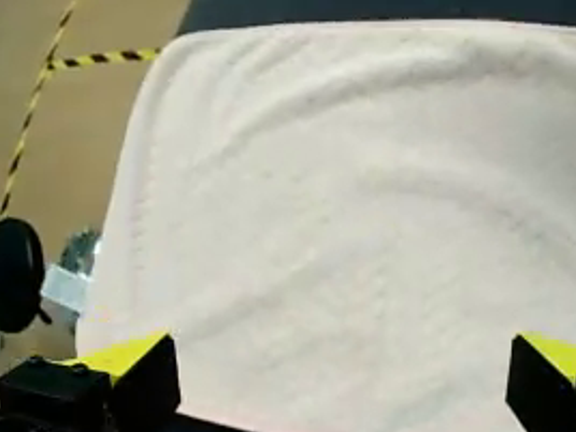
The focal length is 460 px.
depth to the towel at x=491, y=205 (metres):
0.29
depth to point x=344, y=26 (metres):
0.36
depth to point x=69, y=297 (metres):
0.37
